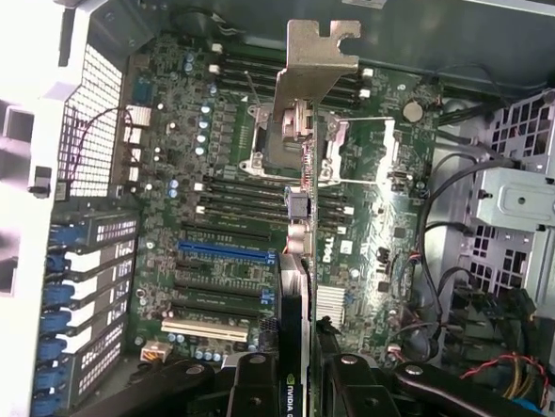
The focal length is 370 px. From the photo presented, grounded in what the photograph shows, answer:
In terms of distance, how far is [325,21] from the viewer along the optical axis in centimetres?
30.7

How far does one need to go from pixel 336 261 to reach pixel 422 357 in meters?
0.134

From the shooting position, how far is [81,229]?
263mm

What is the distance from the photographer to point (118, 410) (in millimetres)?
80

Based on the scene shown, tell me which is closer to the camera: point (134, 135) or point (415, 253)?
point (134, 135)

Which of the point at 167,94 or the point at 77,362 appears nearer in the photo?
the point at 77,362

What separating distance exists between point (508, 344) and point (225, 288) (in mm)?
260

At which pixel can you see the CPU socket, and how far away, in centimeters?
(271,152), 37.4 centimeters

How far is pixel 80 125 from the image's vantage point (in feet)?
0.870

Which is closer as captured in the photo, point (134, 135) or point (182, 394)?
point (182, 394)

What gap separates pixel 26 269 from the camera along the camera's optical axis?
22.4 cm

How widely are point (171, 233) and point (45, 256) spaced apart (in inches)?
6.10

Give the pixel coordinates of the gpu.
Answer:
(299, 299)

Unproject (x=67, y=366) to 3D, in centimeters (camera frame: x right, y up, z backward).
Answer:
(-15.5, -11.6, -26.8)

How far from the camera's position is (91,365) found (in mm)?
300

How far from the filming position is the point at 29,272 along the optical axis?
224mm

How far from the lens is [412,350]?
38.1 cm

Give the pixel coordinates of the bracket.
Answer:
[313,67]

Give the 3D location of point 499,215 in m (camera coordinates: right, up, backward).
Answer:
(0.182, -0.005, -0.301)

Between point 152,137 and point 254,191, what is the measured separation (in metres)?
0.114
